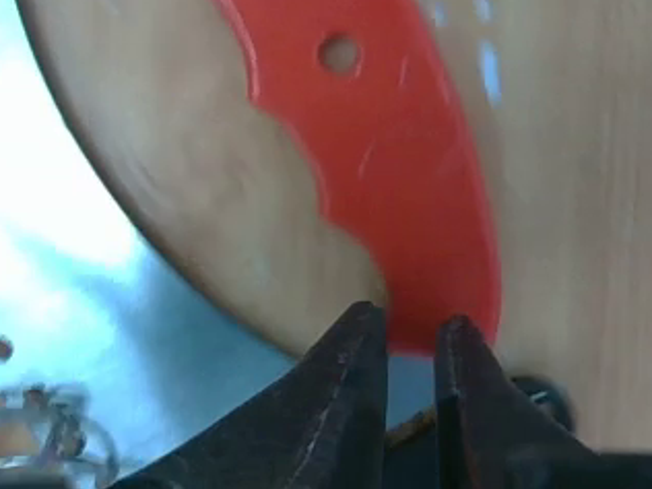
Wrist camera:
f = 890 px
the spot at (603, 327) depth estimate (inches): 6.3
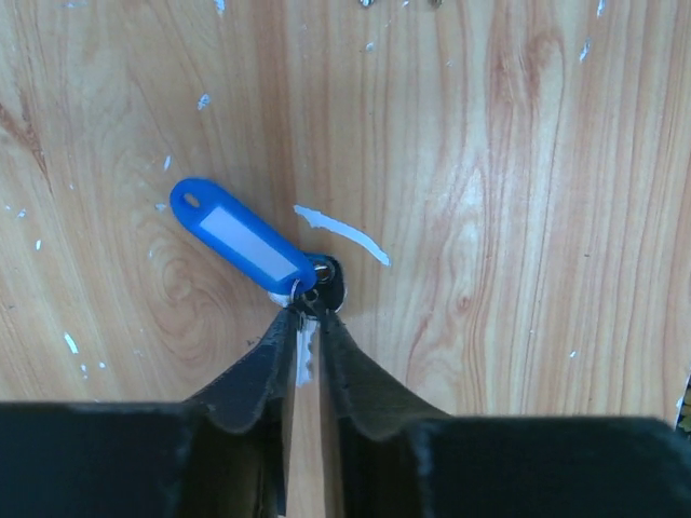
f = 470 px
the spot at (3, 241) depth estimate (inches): 5.7
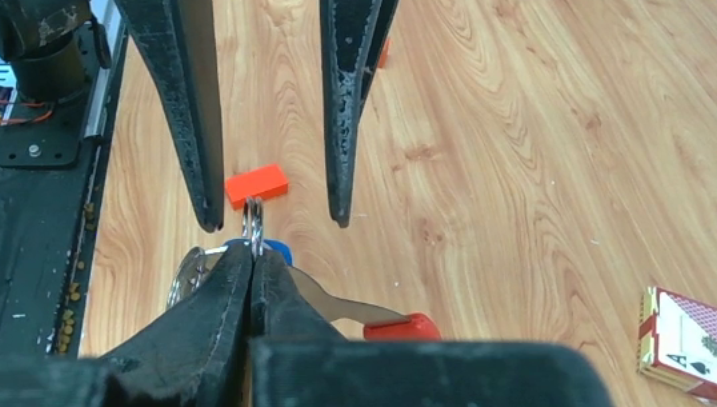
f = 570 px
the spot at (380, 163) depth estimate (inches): 20.7
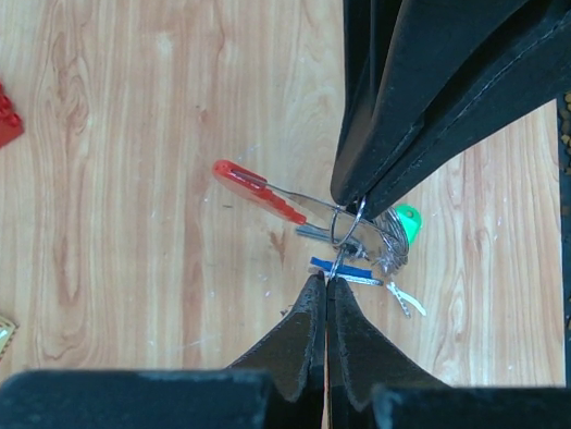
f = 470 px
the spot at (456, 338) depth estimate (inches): 12.6
